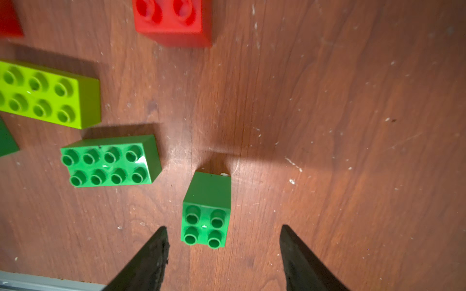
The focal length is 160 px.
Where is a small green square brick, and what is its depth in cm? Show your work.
Pixel: (206, 209)
Endpoints: (182, 208), (230, 212)
Apparent size = sqrt((230 - 182)^2 + (212 - 208)^2) = 48 px
True size: about 3.1 cm
Depth = focal length * true size / apparent size = 160 * 3.1 / 48 = 10.3 cm
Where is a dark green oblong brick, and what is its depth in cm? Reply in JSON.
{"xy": [111, 161], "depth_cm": 11.7}
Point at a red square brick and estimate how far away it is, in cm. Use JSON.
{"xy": [174, 22], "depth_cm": 7.6}
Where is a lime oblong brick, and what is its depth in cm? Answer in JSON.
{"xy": [47, 92], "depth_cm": 10.6}
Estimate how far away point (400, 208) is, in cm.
14.6
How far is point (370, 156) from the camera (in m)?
0.132
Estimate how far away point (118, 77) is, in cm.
11.9
